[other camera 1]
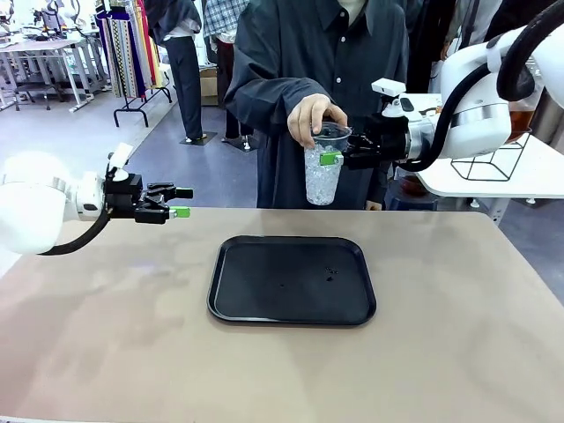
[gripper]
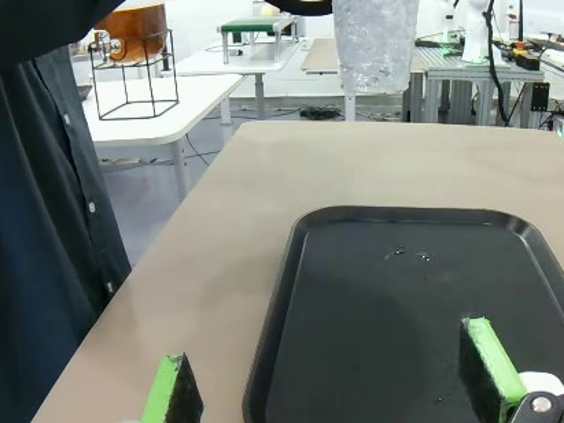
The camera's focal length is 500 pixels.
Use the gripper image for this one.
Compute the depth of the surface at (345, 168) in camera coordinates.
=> 0.692 m
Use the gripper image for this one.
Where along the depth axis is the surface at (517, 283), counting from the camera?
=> 0.425 m
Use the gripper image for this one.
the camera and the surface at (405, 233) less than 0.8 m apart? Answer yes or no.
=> Yes
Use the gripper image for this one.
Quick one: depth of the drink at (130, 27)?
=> 0.930 m
